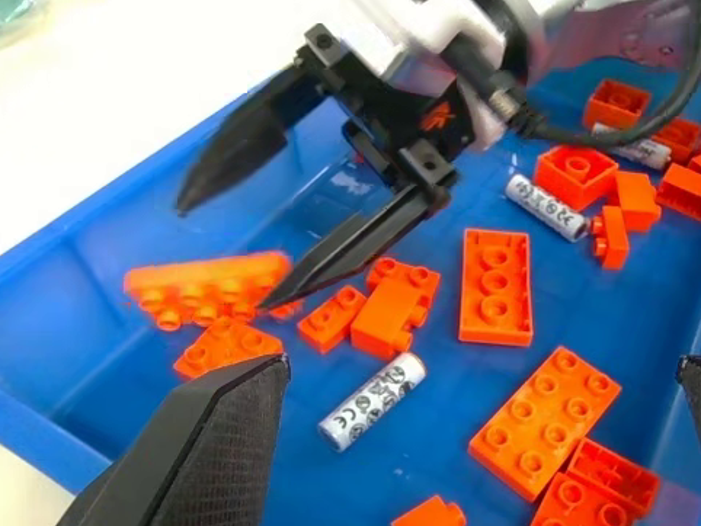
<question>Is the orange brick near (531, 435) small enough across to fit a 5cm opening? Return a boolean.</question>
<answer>True</answer>
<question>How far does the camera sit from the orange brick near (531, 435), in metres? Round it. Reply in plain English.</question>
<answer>The estimated depth of the orange brick near (531, 435) from the camera is 0.20m.</answer>
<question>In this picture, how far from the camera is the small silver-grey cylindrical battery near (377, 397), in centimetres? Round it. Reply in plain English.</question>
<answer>The small silver-grey cylindrical battery near (377, 397) has a depth from the camera of 21cm.</answer>
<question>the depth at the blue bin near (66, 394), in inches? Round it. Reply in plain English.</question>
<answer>The blue bin near (66, 394) has a depth from the camera of 8in.</answer>
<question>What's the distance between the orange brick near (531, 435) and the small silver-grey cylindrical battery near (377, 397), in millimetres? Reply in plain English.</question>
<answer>The 3D distance between the orange brick near (531, 435) and the small silver-grey cylindrical battery near (377, 397) comes to 58mm.</answer>
